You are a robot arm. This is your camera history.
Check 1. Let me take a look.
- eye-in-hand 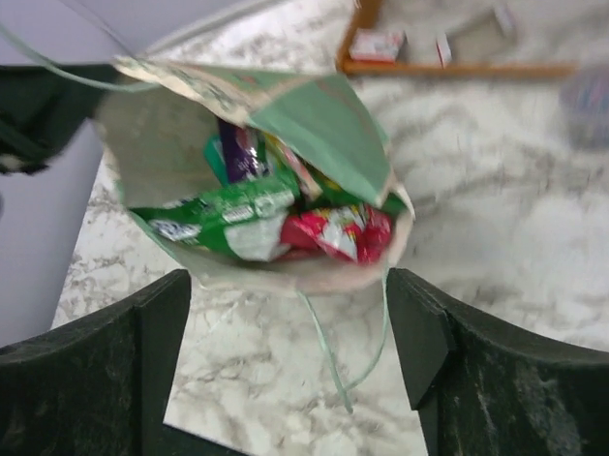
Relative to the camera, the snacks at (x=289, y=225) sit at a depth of 29.2 centimeters.
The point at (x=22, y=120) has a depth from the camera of 24.9 centimeters.
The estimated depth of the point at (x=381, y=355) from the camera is 40.1 centimeters.
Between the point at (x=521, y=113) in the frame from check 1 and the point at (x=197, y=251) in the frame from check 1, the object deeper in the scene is the point at (x=521, y=113) in the frame from check 1.
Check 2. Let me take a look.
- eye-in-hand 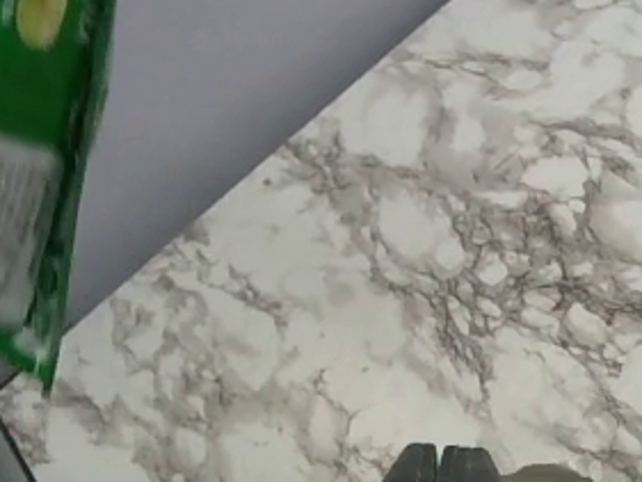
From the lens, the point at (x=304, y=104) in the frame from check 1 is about 28.1 centimeters away.
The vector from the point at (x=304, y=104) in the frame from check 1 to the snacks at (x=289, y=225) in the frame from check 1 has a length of 9.0 centimeters.
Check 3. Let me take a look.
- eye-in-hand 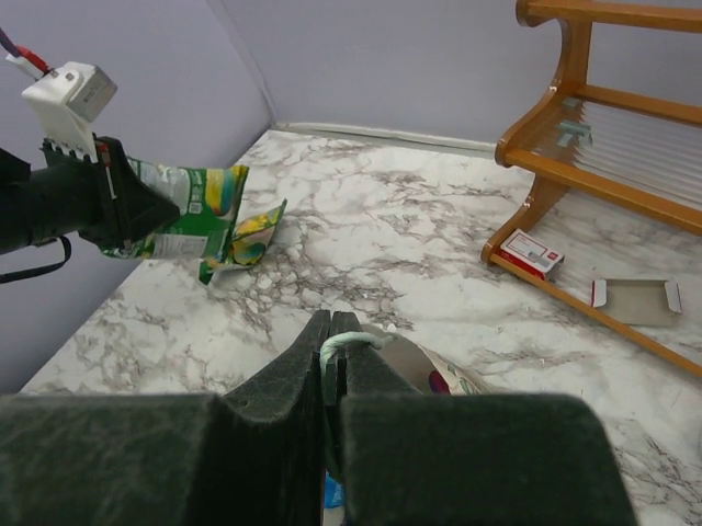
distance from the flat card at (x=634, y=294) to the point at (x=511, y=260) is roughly 13.6 centimeters
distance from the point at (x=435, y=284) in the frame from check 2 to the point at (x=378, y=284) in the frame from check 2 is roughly 4.9 centimeters
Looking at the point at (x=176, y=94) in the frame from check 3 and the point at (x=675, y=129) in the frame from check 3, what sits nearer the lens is the point at (x=675, y=129) in the frame from check 3.
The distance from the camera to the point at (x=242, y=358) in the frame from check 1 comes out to 48.9 centimeters.
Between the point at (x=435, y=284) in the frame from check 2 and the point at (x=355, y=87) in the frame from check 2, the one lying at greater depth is the point at (x=355, y=87) in the frame from check 2.
